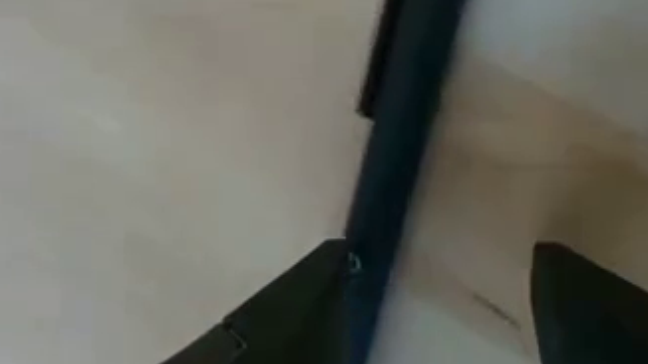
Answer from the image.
In the gripper's forward direction, the gap from the tips to the dark pen at 408,72 measures 0.9 cm.
Laterally, the dark pen at 408,72 lies away from the gripper tips by 0.6 cm to the left.
